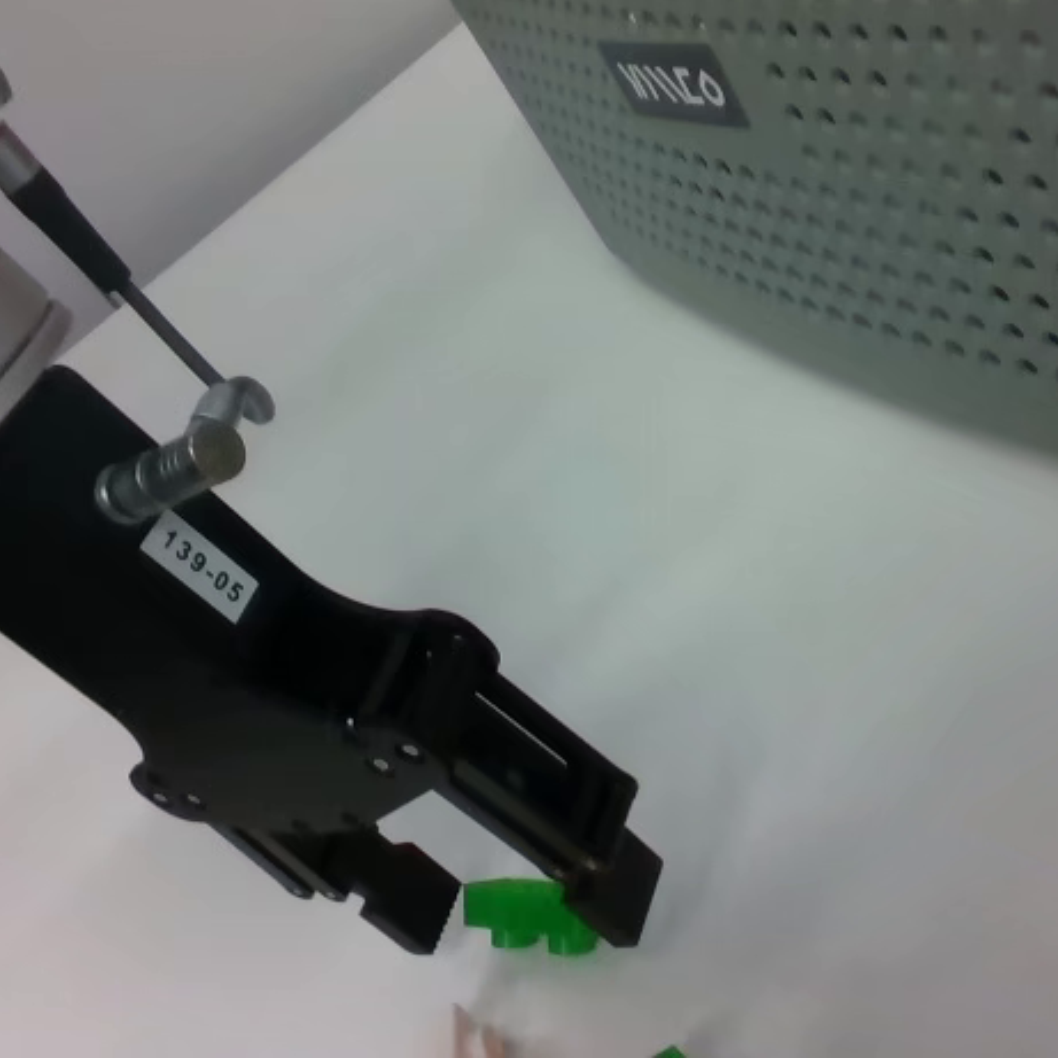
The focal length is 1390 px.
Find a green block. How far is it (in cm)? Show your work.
Location: (524, 909)
Endpoints: (531, 880), (531, 944)
Size in the image = 944 - 880 = 64 px
True size ~ 1.3 cm
Distance from the camera = focal length * true size / size in the image = 1390 * 1.3 / 64 = 28.2 cm
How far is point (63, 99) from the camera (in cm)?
77.4
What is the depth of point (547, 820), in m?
0.248
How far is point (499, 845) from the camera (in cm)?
33.7
